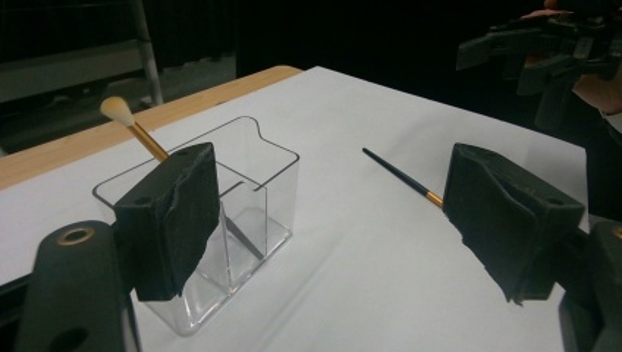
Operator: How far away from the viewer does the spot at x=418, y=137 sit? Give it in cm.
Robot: 48
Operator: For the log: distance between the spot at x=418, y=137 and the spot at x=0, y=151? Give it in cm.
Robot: 166
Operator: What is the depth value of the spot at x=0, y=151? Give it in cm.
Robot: 130
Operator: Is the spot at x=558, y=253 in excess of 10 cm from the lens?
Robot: no
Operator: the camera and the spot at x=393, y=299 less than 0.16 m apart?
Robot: no
